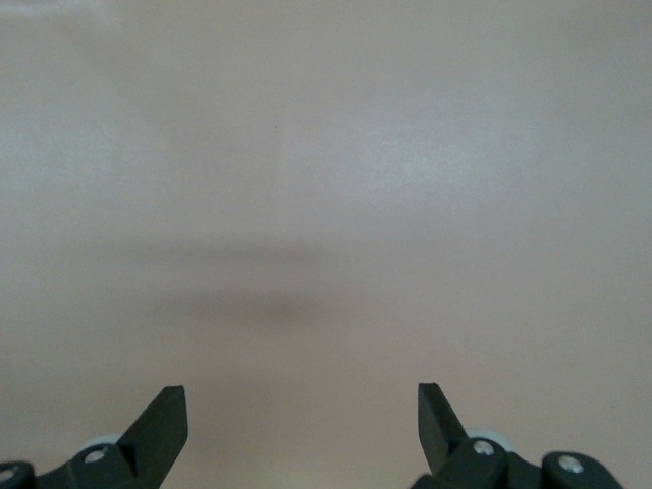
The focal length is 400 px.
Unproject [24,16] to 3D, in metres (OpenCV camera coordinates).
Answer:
(-0.469, -0.355, 0.607)

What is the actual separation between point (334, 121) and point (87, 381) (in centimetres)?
60.2

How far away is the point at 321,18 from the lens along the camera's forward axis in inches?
23.06

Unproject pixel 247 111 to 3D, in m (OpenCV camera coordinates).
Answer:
(-0.126, -0.209, 0.610)

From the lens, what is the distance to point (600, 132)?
58.5 cm

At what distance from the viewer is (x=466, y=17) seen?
57.5cm

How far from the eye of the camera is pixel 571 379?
0.64m

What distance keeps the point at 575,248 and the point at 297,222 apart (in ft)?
1.43

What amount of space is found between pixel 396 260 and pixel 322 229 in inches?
5.03

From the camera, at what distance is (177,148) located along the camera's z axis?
0.62 meters

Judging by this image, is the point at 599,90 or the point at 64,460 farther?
the point at 64,460

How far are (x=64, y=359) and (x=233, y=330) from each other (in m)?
0.30

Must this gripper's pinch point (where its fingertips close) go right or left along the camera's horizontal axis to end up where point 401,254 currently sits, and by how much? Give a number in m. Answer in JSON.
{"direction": "right", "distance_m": 0.127}

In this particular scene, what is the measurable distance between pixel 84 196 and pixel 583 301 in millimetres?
823

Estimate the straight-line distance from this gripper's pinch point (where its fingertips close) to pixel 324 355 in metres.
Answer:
0.50

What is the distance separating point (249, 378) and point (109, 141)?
44.8 cm

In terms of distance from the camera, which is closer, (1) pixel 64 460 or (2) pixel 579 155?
(2) pixel 579 155

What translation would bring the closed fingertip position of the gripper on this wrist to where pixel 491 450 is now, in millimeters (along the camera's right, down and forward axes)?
(53, -6, -62)

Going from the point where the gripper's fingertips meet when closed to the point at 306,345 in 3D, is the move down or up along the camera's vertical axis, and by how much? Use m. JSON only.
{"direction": "down", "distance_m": 0.105}

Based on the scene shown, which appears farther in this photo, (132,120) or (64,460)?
(64,460)

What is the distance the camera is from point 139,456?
0.12m

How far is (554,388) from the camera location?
640mm

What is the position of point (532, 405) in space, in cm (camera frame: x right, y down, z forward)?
(33.7, 26.4, 64.6)

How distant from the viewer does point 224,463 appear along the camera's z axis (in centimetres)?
67.3

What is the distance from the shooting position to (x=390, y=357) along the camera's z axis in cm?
64.7
